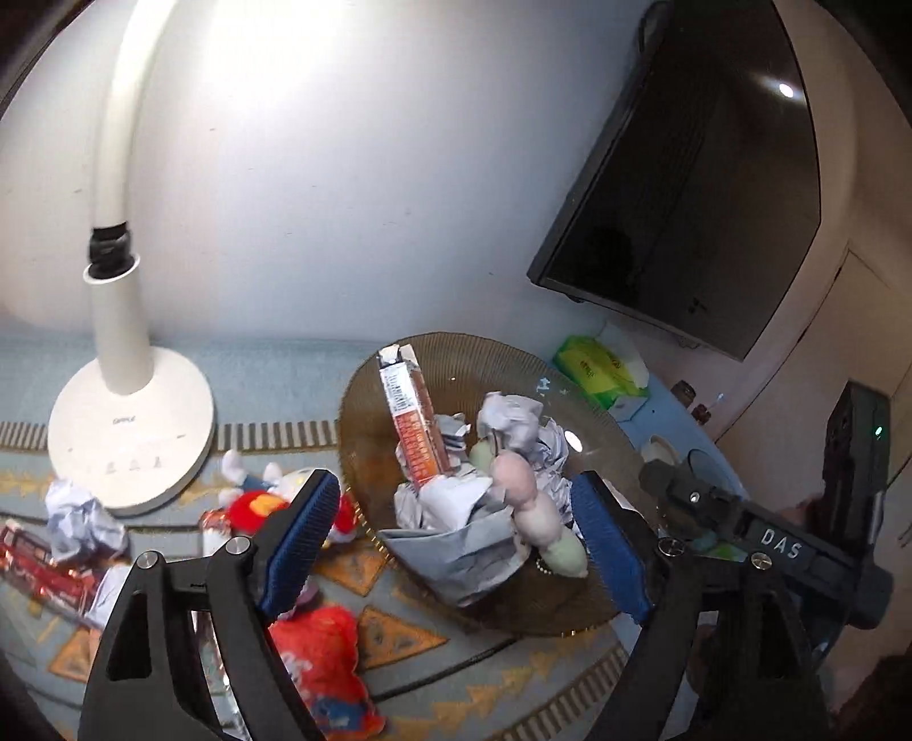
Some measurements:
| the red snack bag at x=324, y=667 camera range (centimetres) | 12.6 |
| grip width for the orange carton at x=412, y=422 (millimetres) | 27 |
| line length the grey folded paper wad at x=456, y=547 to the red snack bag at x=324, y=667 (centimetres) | 10.1 |
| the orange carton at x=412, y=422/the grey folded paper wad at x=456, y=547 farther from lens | orange carton |
